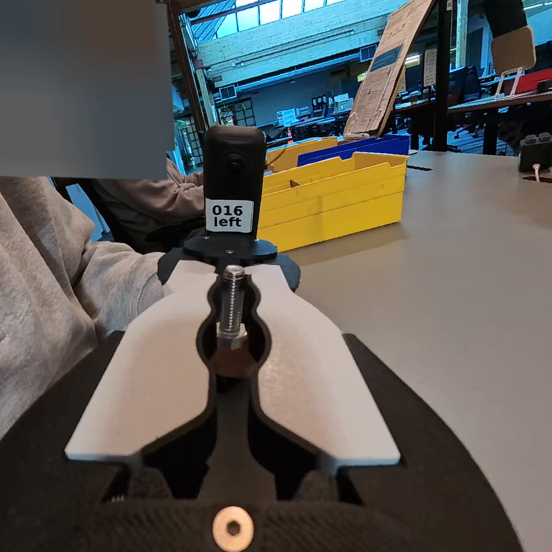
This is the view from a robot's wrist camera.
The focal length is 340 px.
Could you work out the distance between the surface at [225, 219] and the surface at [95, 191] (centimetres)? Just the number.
94.4
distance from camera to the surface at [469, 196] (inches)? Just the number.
26.5
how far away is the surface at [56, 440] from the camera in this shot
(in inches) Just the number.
2.3
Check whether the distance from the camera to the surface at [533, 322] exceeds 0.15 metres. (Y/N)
Y
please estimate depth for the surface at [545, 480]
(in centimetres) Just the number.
18.8
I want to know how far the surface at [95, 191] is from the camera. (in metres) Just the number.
1.021
